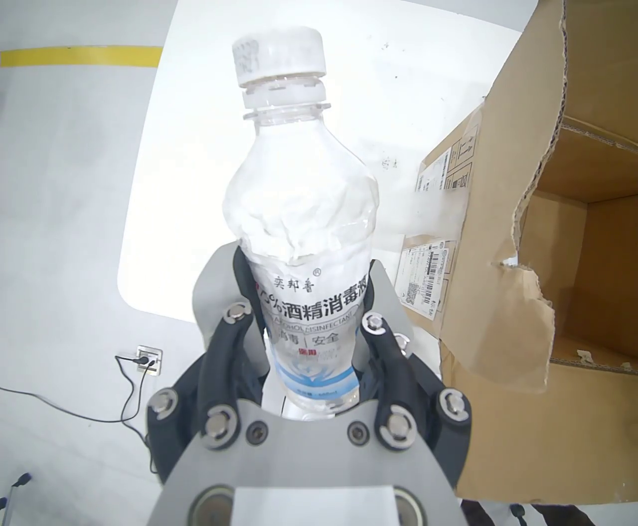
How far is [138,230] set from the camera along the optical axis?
0.39 meters

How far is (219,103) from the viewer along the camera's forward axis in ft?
1.23

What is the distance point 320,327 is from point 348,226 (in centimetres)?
4.7

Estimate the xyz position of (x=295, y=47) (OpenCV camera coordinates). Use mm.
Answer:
(-5, -68, 71)

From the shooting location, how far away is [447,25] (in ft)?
1.17

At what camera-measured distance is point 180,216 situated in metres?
0.39

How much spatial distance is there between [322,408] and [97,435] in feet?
4.97

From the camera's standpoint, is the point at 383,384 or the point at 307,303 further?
the point at 307,303

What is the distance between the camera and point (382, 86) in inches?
14.40

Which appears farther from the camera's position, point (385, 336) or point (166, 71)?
point (166, 71)

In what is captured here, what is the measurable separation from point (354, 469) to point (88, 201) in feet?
4.59

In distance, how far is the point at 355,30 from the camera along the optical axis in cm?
36.2

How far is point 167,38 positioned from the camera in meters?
0.37

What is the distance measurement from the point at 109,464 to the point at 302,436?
5.381 ft

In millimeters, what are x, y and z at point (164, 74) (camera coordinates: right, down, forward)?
(-245, -318, 375)

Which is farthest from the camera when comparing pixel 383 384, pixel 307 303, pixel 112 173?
pixel 112 173

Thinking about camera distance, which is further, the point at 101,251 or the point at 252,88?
the point at 101,251

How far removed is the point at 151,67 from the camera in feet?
3.17

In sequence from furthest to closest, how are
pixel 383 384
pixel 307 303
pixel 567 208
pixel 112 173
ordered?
pixel 112 173, pixel 567 208, pixel 307 303, pixel 383 384

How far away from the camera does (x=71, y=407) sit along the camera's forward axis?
3.356 ft

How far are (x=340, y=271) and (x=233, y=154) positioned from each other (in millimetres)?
364

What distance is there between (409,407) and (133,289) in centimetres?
46.5

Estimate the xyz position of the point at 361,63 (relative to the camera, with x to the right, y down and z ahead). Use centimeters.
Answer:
(8.1, -32.2, 36.5)
